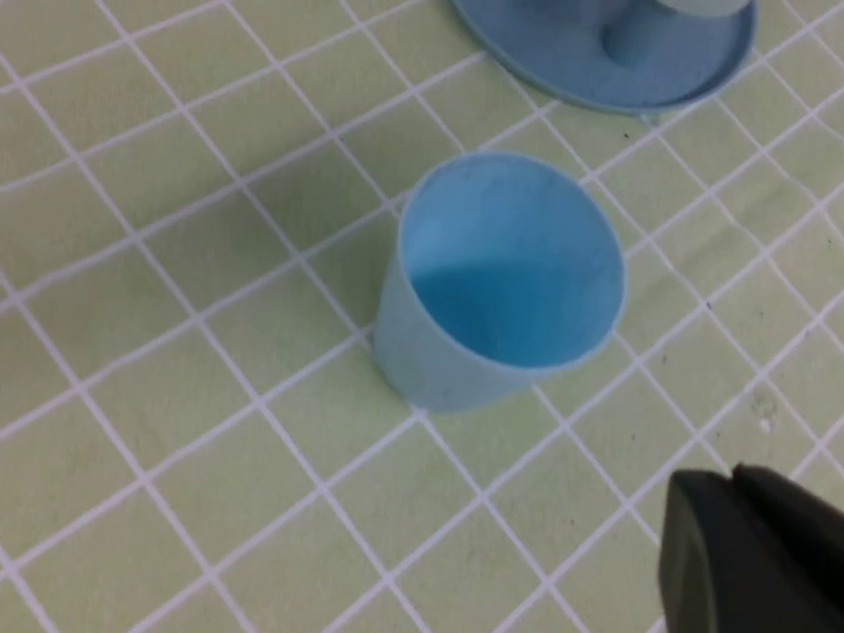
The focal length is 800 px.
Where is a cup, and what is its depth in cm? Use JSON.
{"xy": [503, 293], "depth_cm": 33.3}
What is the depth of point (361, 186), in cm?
37.4
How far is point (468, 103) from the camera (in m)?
0.41
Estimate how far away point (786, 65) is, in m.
0.48
